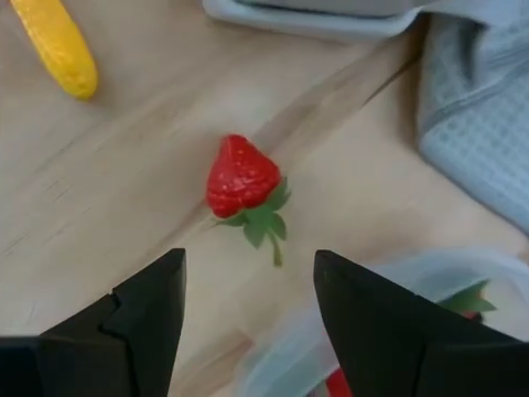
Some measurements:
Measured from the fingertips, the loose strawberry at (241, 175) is 0.041 m away.
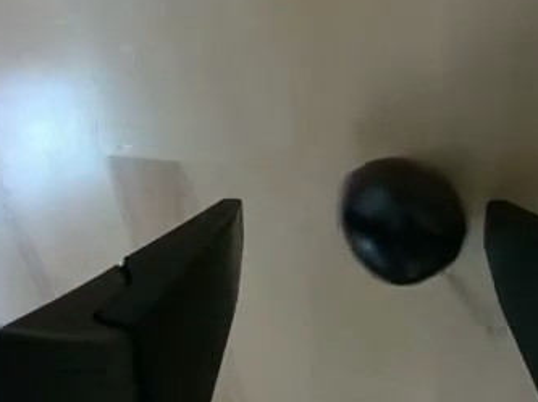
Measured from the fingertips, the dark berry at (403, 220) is 0.008 m away.
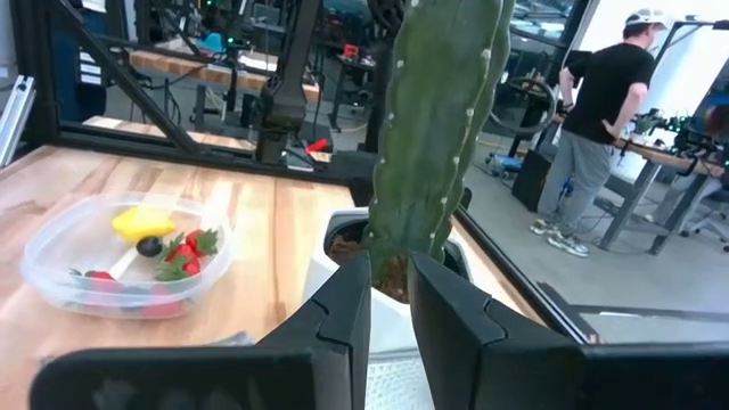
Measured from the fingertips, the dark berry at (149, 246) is 0.381 m away.
